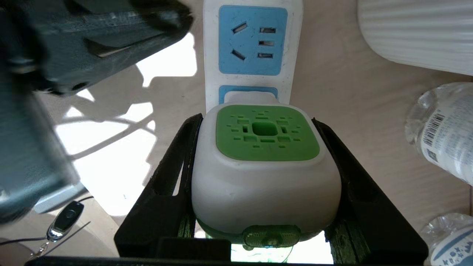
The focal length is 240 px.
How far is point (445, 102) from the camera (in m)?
0.186
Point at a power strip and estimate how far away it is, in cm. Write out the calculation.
Pixel: (253, 44)
Edges: (204, 56), (296, 56)
Size in the image = 296 − 204 = 92 px
Real size ≈ 5.4 cm
Distance = focal length × real size ÷ size in the image = 240 × 5.4 ÷ 92 = 14.1 cm
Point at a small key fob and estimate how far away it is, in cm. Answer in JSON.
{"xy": [66, 220], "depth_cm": 38.9}
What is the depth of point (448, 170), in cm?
18.6
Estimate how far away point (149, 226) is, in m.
0.065
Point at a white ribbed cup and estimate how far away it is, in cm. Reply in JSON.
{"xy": [417, 33], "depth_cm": 12.8}
